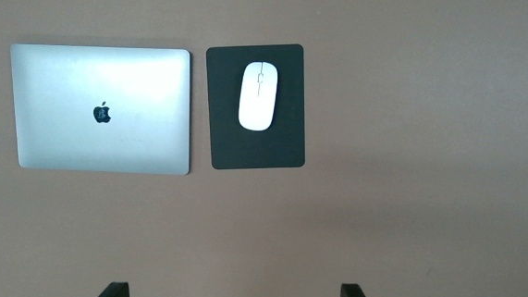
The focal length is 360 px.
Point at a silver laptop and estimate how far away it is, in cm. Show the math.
Pixel: (97, 107)
Opposite edges: (15, 106), (188, 112)
Span in the image = √((188 - 15)² + (112 - 106)²) = 173 px
True span ≈ 30.2 cm
Distance = focal length × true span / span in the image = 360 × 30.2 / 173 = 62.8 cm
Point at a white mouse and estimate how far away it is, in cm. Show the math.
Pixel: (259, 80)
Opposite edges: (253, 129), (262, 62)
Span in the image = √((262 - 253)² + (129 - 62)²) = 68 px
True span ≈ 11.1 cm
Distance = focal length × true span / span in the image = 360 × 11.1 / 68 = 58.8 cm
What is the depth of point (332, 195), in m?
0.642
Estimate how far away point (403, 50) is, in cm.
59.8
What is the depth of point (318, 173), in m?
0.635
